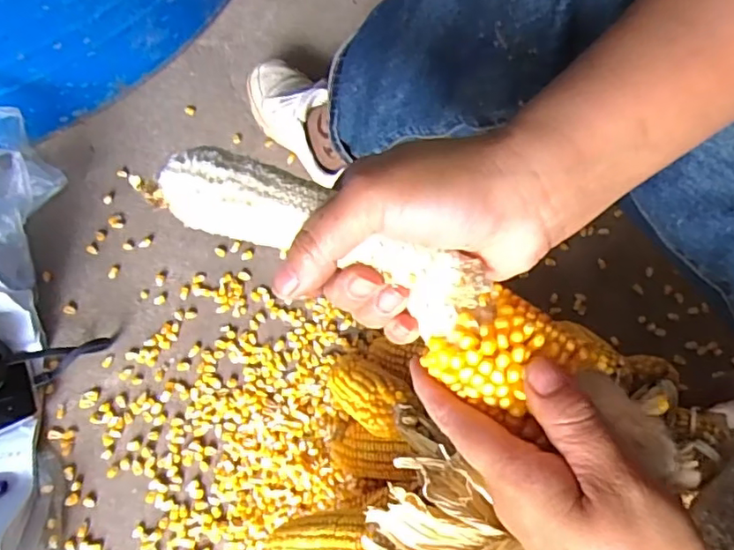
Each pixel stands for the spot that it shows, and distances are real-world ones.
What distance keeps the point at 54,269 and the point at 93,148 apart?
16.6 centimetres

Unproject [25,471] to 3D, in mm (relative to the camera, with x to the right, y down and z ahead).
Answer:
(-347, 199, 582)

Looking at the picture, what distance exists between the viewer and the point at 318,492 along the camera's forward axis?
1.903 ft

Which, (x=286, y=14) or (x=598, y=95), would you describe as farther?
(x=286, y=14)

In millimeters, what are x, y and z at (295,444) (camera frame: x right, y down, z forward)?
(-75, 177, 597)

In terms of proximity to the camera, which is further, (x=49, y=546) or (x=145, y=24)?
(x=145, y=24)

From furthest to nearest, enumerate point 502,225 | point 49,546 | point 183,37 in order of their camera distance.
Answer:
point 183,37
point 49,546
point 502,225

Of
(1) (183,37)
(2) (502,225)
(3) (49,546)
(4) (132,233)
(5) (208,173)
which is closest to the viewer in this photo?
(2) (502,225)

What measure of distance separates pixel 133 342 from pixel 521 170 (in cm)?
54.8

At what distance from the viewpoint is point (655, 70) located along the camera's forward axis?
223 millimetres

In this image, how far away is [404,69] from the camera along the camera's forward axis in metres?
0.455

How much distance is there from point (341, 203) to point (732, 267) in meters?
0.272

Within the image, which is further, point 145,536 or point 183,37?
point 183,37

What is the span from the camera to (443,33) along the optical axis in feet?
1.364

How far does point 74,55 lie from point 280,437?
19.86 inches

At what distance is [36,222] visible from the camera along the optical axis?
26.83 inches

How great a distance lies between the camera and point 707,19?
0.226 m

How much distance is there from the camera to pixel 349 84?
20.24 inches

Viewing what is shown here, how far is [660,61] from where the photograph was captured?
0.224 m

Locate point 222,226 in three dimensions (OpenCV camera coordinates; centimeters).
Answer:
(-6.3, -2.1, 24.9)

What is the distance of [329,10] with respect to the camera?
84.0 cm

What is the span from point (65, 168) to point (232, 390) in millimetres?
358

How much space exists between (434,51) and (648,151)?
0.238 meters
